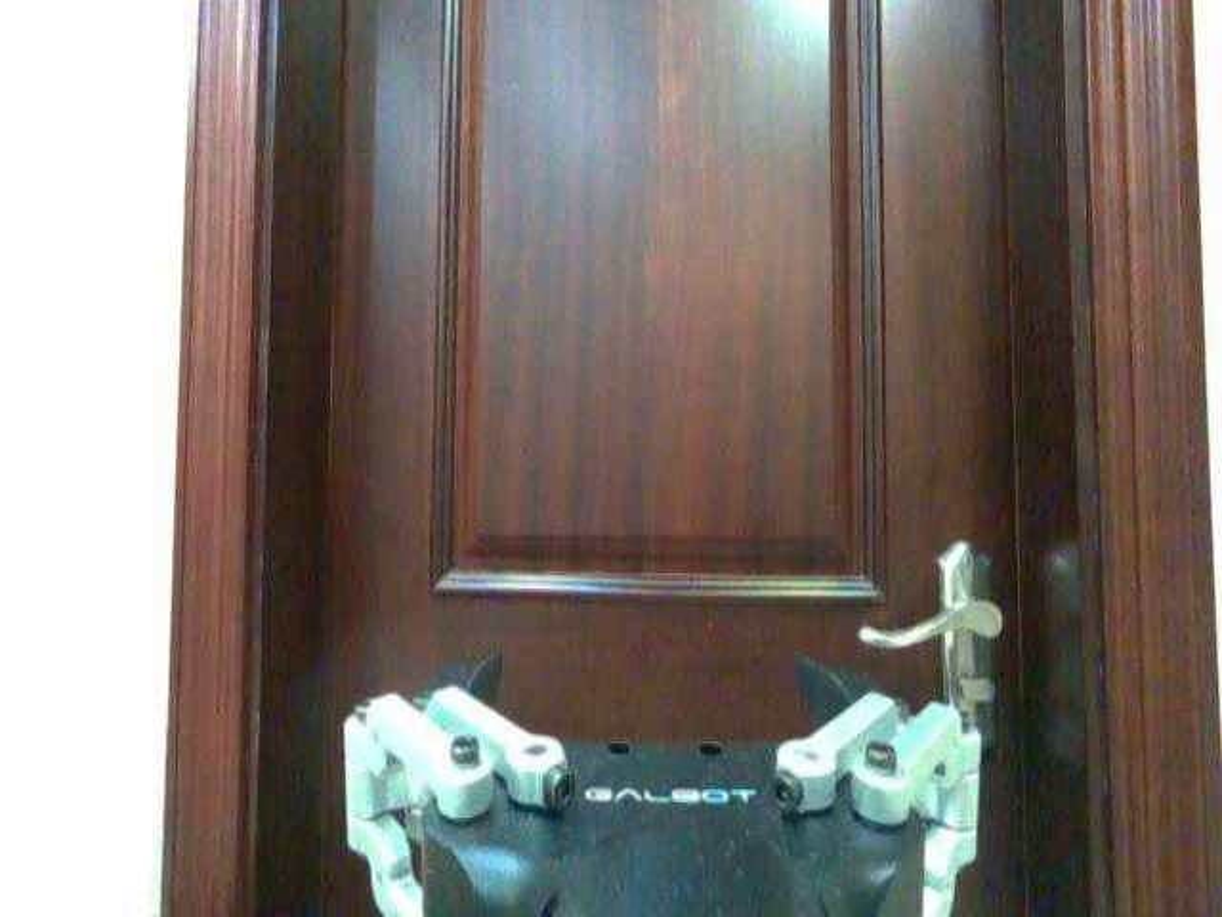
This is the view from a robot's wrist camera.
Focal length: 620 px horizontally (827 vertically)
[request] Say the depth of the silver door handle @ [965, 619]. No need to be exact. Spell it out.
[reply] twenty-one inches
